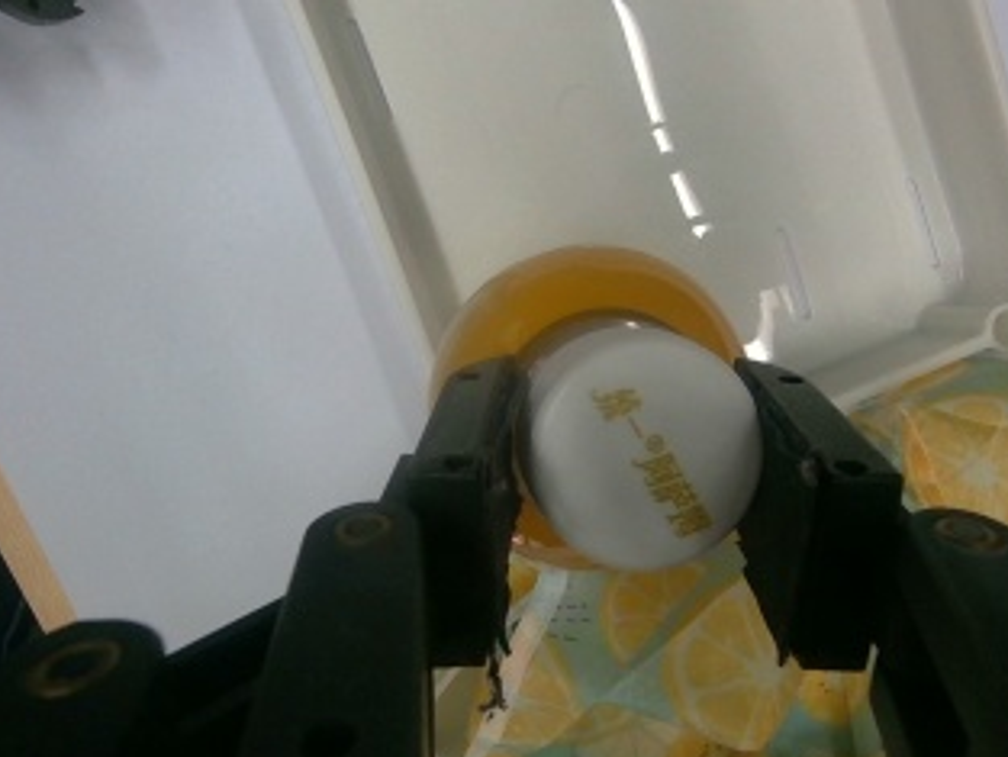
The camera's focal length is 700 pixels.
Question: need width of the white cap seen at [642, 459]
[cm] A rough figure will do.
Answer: The white cap seen at [642, 459] is roughly 3 cm across.

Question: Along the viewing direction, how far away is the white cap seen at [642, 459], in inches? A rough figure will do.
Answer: The distance from the camera to the white cap seen at [642, 459] is 4 in.

